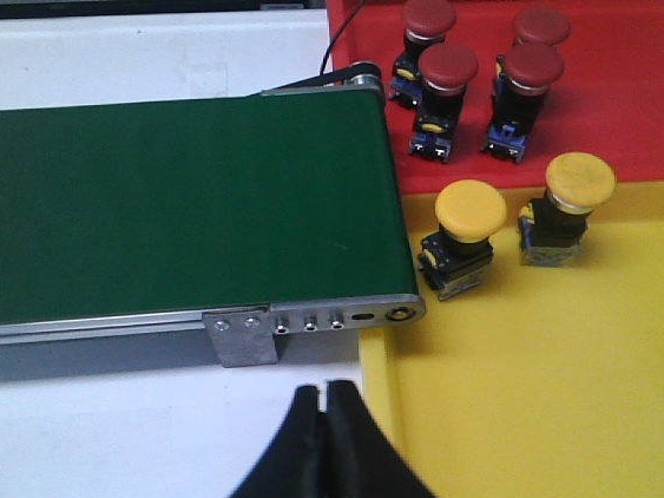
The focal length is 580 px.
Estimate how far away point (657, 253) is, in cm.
38.6
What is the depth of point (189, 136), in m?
0.349
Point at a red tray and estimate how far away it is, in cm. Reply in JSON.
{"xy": [626, 100], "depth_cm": 45.9}
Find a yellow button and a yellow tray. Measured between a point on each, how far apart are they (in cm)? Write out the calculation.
Yellow button: pixel (469, 207), depth ≈ 31.1 cm
Yellow tray: pixel (540, 398), depth ≈ 33.5 cm
Gap across the image ≈ 11.7 cm
Depth gap = 33.5 - 31.1 = 2.4 cm
Straight-line distance = sqrt(gap across the image^2 + depth gap^2) = sqrt(11.7^2 + 2.4^2) = 11.9 cm
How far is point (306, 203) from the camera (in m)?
0.324
